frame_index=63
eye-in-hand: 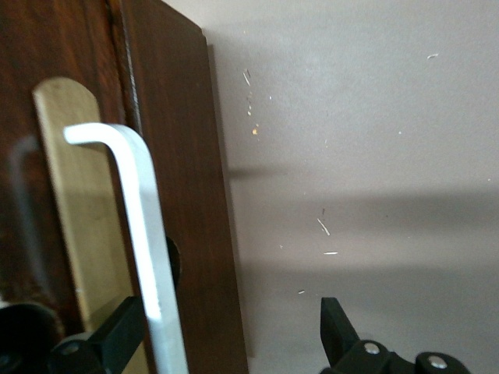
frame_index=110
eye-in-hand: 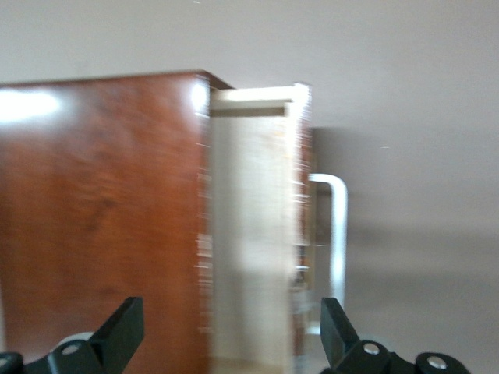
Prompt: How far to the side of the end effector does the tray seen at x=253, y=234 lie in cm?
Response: 1.2 to the right

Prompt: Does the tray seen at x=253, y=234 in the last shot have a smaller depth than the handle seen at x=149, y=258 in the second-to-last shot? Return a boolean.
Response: false

